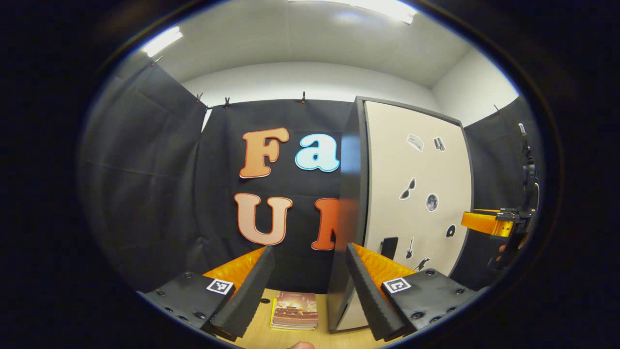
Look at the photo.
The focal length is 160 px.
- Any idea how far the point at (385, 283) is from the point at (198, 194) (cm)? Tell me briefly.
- approx 96.0 centimeters
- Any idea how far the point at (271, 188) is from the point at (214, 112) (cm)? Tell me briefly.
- approx 74.8 centimeters
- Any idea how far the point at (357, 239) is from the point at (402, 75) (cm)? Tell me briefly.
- approx 231.5 centimeters
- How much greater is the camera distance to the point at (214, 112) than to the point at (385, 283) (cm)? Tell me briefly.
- Roughly 77.8 centimeters farther from the camera.
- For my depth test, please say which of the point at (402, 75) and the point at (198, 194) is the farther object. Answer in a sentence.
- The point at (402, 75) sits farther back.
